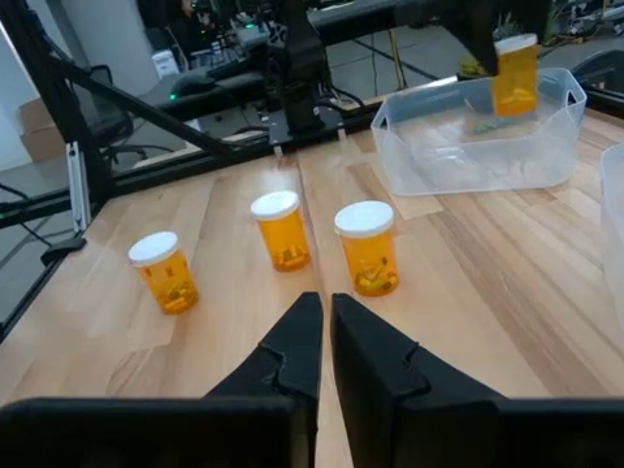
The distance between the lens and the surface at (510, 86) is 0.432 m.
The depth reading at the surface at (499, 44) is 0.411 m.
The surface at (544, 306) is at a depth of 0.301 m.
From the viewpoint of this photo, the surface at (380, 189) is 0.510 m away.
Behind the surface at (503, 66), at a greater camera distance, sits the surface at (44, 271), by 0.109 m.
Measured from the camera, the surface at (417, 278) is 0.356 m away.
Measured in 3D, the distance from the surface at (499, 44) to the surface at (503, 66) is 0.021 m.
